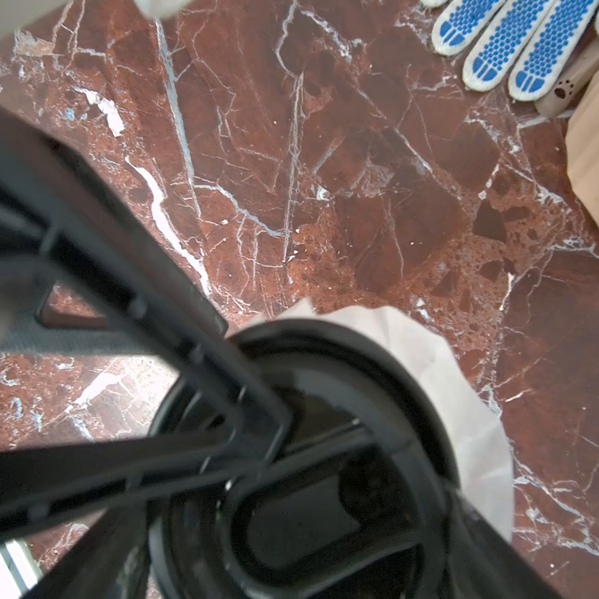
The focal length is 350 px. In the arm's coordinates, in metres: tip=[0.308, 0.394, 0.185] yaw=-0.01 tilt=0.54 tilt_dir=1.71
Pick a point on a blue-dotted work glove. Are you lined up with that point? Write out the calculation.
Blue-dotted work glove: at (537, 11)
Where the gripper would land: (307, 377)
Gap right in the picture ~ 0.170 m
Gap up in the picture ~ 0.258 m
Picture right, in the arm's axes = (cos(yaw), sin(yaw)) = (cos(-0.01), sin(-0.01)) = (1.000, -0.010)
Picture up, in the arm's axes = (-sin(yaw), cos(yaw)) = (0.010, 1.000)
Move = gap right * picture right + gap up * picture up = 0.170 * (1.000, -0.010) + 0.258 * (0.010, 1.000) = (0.173, 0.256) m
Goal = tip + move = (0.308, 0.394) + (0.173, 0.256) = (0.481, 0.650) m
Distance to move = sqrt(0.173**2 + 0.256**2) = 0.309 m
Lined up (within 0.02 m)? 0.309 >= 0.02, so no
